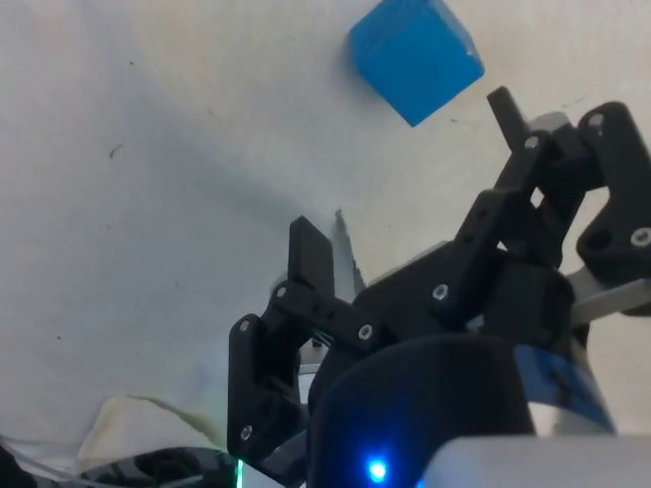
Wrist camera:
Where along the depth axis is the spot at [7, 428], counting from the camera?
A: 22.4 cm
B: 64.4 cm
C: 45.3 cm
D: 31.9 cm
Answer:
B
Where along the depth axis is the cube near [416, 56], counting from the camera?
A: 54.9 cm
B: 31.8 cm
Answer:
B
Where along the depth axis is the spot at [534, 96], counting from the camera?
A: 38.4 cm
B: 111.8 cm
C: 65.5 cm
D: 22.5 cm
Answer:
A
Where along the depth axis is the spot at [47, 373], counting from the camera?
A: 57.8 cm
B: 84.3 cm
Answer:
A
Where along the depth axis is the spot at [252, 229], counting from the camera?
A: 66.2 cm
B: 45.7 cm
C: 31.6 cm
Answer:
B
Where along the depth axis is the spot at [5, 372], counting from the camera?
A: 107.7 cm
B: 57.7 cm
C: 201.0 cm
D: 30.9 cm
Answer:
B
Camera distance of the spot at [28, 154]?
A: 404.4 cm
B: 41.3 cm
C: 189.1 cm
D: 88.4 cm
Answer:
B
